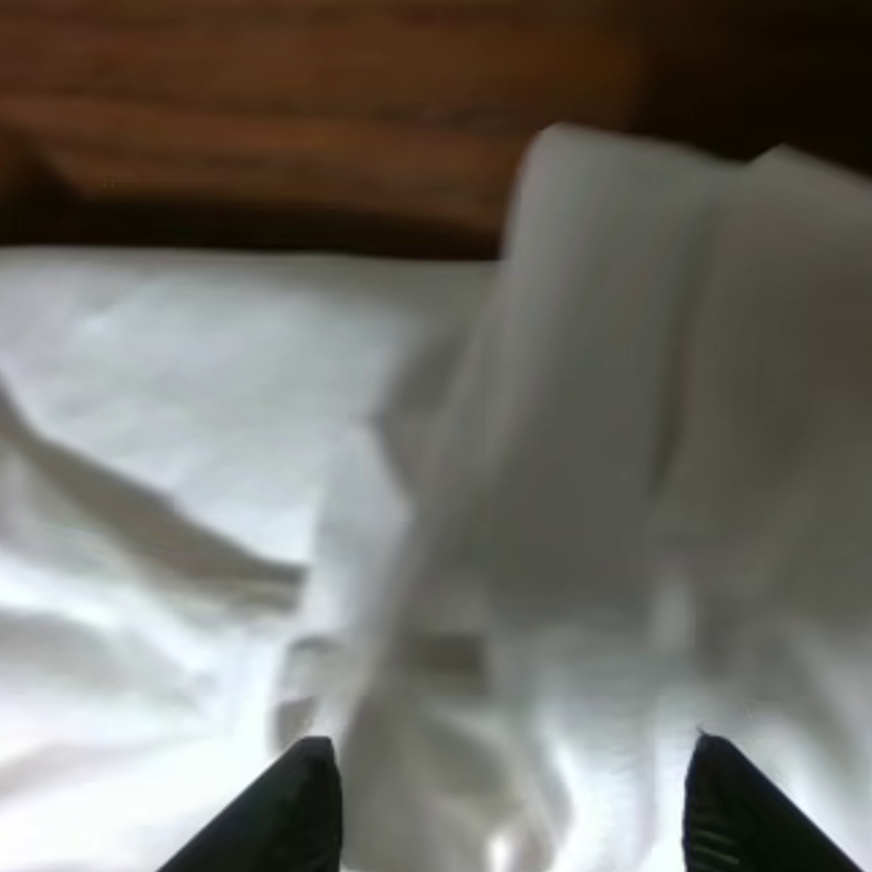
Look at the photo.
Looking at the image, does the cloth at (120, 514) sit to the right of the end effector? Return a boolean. false
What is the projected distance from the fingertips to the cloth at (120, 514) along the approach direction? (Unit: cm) Roughly 6.5 cm.
